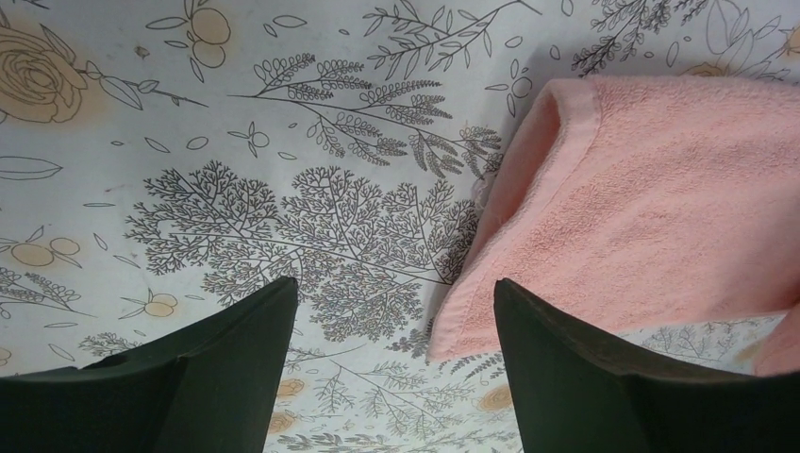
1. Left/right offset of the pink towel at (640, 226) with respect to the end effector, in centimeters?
Should be 13.1 centimetres to the right.
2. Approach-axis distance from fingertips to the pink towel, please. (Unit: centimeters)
Still 6.1 centimetres.
